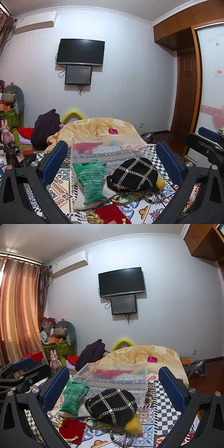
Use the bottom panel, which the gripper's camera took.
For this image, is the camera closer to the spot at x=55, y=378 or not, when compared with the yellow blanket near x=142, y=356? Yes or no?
Yes
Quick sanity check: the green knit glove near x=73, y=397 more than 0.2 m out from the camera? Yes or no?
Yes
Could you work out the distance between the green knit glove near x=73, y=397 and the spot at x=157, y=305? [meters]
1.64 m
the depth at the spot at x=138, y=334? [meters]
1.68 m
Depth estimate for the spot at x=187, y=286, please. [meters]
1.30 m
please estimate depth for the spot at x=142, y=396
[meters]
0.25 m
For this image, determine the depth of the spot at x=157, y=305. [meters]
1.52 m
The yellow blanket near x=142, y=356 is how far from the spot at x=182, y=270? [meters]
1.65 m
